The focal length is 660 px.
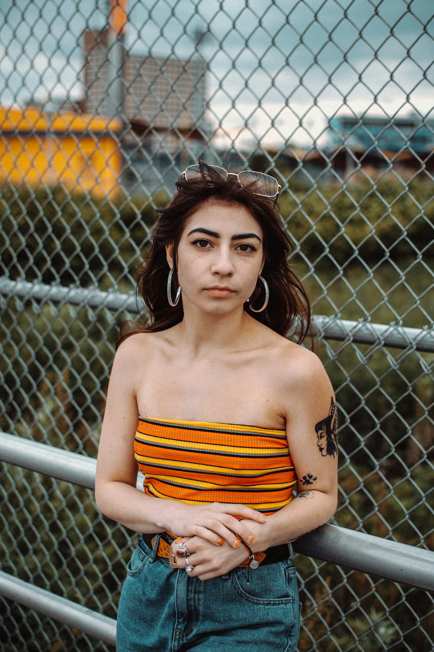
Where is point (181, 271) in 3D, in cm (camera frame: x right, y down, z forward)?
(-7, -11, 128)

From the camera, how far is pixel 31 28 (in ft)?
9.05

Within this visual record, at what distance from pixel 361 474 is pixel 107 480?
7.55 ft

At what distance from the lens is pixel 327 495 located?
122 cm

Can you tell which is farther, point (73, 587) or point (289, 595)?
point (73, 587)

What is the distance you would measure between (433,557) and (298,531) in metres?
0.23

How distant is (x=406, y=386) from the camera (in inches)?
147

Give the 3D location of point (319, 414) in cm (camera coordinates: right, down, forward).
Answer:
(19, 16, 122)

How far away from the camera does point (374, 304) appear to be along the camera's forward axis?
15.3 ft

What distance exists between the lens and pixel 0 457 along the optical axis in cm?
162

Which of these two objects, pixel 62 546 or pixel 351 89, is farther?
pixel 62 546

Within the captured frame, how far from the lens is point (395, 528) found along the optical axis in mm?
2923

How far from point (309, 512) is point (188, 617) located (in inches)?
11.7

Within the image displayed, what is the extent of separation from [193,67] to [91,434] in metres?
2.40

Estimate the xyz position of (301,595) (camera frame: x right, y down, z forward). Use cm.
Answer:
(34, 108, 264)

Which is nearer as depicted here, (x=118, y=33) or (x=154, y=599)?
(x=154, y=599)

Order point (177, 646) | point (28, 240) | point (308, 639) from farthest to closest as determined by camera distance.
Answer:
point (28, 240), point (308, 639), point (177, 646)

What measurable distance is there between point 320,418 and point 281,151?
3.82 feet

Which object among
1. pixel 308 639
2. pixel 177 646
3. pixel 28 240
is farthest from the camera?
pixel 28 240

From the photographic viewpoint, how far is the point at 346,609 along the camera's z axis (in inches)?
101

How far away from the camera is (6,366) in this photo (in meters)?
4.13

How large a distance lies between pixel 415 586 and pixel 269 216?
0.71 metres

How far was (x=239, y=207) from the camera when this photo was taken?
1.26 meters
